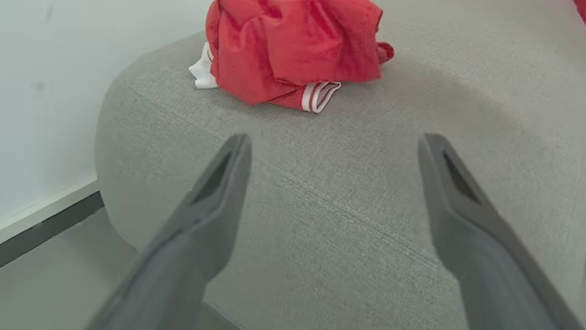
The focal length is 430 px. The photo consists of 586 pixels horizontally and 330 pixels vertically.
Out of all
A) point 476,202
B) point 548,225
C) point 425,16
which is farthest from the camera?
point 425,16

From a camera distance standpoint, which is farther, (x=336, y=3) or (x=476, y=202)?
(x=336, y=3)

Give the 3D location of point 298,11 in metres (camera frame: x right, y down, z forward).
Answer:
(0.006, -0.154, 0.411)

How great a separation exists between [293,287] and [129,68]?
321mm

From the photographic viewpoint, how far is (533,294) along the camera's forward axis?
0.07m

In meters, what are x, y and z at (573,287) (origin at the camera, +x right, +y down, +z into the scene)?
(0.251, 0.111, 0.357)

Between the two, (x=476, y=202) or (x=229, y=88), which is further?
(x=229, y=88)

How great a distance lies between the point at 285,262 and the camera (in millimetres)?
402

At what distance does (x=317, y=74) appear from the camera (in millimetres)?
408

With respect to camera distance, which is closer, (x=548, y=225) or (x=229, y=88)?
(x=548, y=225)

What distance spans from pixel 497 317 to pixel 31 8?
612 millimetres

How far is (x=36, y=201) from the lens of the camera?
0.65 m

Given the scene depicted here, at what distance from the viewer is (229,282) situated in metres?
0.46

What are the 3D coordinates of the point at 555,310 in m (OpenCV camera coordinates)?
(0.043, 0.024, 0.066)

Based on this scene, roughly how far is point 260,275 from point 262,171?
10.4cm

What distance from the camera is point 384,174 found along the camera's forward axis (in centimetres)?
38.4

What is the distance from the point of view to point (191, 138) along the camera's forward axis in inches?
17.36

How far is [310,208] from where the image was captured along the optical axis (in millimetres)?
384

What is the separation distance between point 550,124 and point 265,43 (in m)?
0.35

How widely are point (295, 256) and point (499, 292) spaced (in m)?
0.33

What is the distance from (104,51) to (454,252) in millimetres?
645

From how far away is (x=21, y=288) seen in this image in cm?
62.2

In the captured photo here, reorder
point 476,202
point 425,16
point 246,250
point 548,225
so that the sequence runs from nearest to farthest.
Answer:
point 476,202 < point 548,225 < point 246,250 < point 425,16
